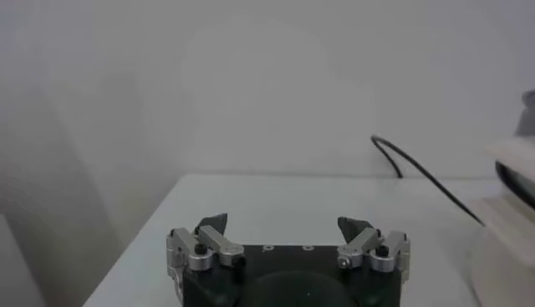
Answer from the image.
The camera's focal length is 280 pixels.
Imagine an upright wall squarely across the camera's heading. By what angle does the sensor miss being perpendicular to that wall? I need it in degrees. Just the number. 66
